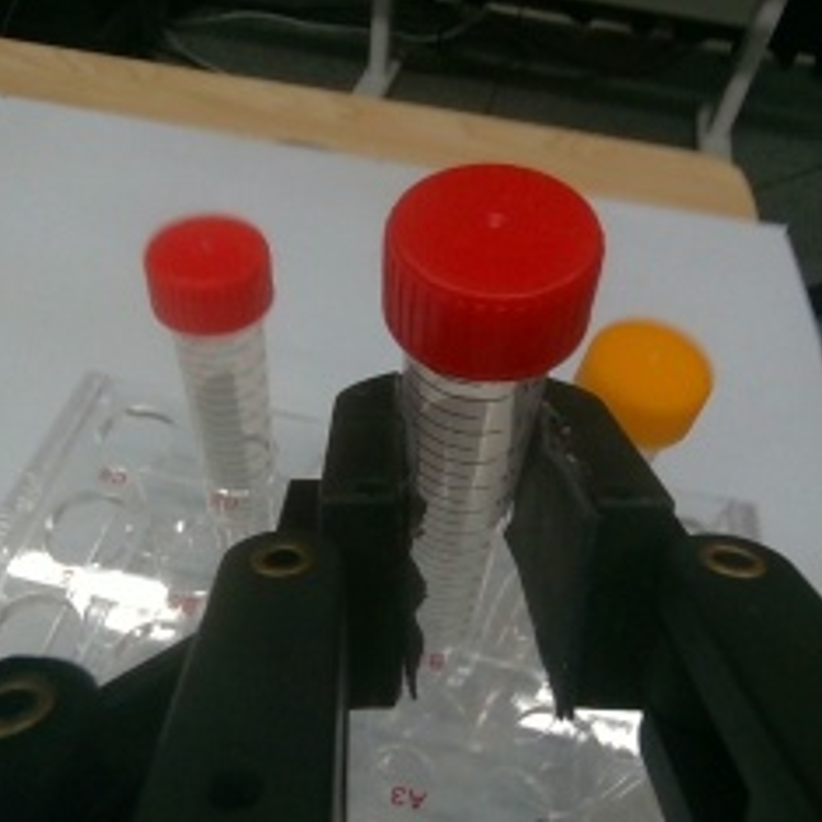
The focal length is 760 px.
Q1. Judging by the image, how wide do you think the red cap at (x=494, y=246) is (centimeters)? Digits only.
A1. 1.7

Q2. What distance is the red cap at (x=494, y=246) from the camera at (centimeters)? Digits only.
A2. 5.9

